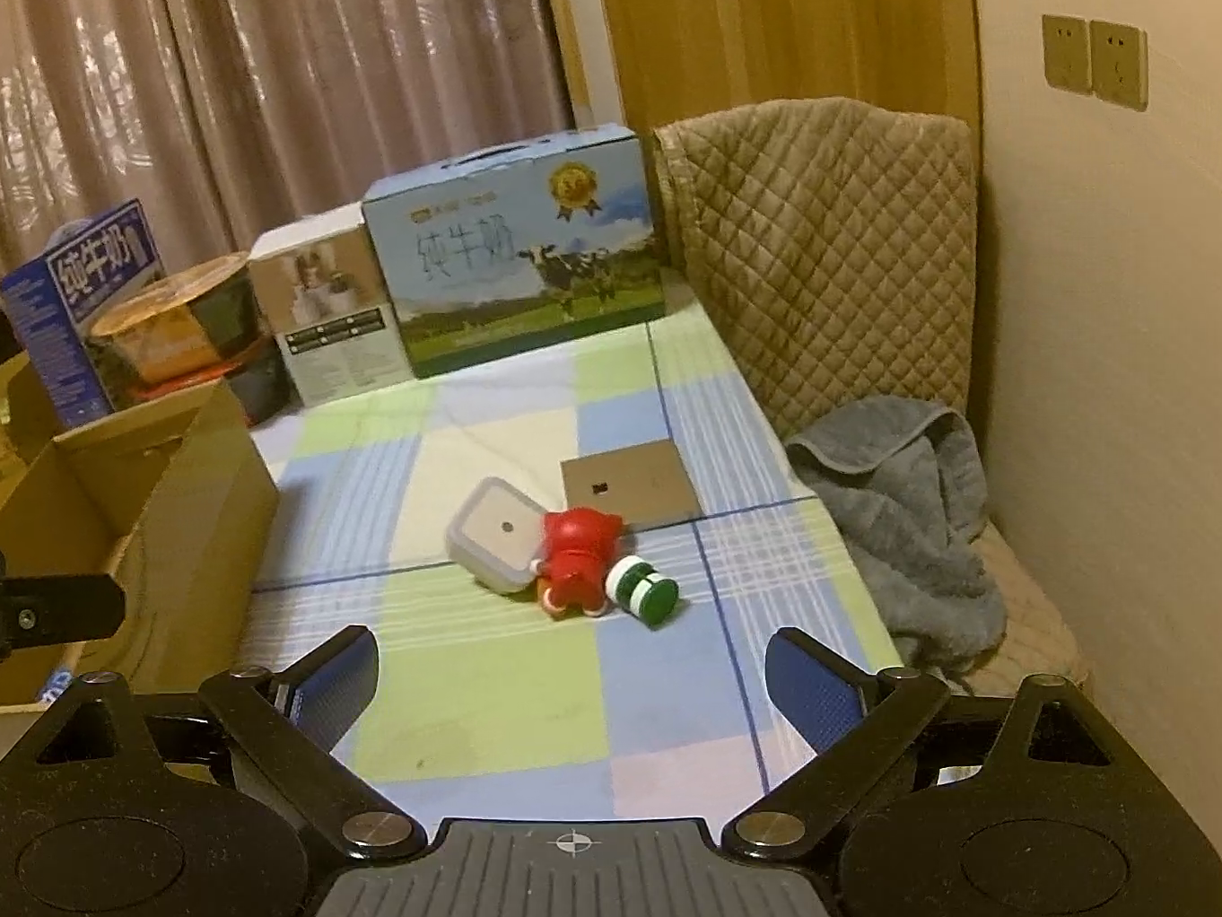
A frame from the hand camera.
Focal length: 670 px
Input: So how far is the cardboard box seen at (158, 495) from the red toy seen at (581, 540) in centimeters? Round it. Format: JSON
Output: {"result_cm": 28}
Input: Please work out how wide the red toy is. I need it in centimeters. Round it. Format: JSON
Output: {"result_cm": 4}
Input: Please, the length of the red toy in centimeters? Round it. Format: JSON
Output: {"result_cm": 6}
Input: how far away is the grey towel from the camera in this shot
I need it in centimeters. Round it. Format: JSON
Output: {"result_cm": 76}
